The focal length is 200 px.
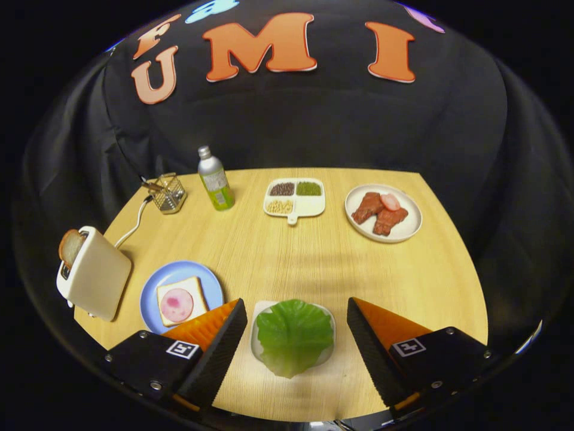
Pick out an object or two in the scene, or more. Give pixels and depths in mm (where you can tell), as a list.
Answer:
- smooth cream toaster [95, 276]
- leafy greens [293, 336]: 261 mm
- wooden table [292, 257]: 400 mm
- bottle [215, 179]: 456 mm
- small pale tray [262, 306]: 317 mm
- blue plate [161, 281]: 351 mm

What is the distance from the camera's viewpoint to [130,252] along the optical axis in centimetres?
44.0

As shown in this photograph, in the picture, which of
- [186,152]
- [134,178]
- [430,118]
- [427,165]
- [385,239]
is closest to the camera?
[385,239]

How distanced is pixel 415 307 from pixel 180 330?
0.381m

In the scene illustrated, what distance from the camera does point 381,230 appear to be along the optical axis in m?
0.411

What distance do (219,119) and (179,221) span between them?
442 mm

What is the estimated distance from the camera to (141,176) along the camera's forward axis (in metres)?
0.903

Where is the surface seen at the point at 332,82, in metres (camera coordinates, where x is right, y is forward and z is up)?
(0.126, 0.449, 0.463)

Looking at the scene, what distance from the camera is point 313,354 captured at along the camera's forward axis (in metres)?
0.234

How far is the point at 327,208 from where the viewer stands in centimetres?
50.9

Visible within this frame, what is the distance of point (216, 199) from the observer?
0.504 meters

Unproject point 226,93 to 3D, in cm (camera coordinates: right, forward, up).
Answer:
(-21.5, 52.8, 48.0)

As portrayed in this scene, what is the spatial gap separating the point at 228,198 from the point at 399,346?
1.710 feet

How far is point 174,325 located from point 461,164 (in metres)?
1.037

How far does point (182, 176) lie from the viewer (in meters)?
0.742

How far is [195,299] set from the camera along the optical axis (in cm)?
31.2

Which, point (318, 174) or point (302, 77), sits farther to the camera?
point (318, 174)
